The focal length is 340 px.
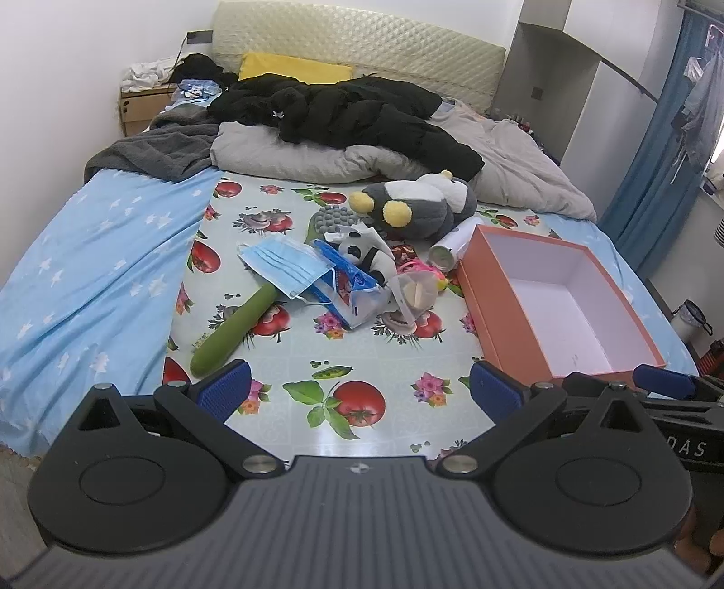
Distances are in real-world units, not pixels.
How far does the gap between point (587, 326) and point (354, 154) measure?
0.70 m

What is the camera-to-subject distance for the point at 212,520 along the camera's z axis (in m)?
0.04

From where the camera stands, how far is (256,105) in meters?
0.90

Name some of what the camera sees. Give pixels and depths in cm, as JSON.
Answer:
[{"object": "green brush", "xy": [235, 326], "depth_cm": 45.0}, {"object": "blue mask", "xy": [283, 267], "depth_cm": 54.9}, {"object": "panda toy", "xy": [367, 254], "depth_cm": 57.2}, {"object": "grey plush", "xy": [416, 209], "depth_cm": 63.6}]

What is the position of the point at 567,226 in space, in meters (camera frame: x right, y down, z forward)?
(0.685, -0.195, 0.967)

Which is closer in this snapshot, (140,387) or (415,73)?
(140,387)

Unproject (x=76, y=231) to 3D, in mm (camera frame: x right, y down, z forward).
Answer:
(-631, -119, 547)

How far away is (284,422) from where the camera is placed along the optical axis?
38.6 cm

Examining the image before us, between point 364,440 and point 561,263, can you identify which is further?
point 561,263

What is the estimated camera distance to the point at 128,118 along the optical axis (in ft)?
4.60

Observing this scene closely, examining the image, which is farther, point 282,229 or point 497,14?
point 497,14

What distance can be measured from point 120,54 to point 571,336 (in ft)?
7.31

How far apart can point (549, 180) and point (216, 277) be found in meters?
1.16

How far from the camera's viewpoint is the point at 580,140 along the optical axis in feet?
5.62

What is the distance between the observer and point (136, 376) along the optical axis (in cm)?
36.9

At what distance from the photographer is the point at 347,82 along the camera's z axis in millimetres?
1070

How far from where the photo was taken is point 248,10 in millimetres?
1415

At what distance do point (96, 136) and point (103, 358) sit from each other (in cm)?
158.5
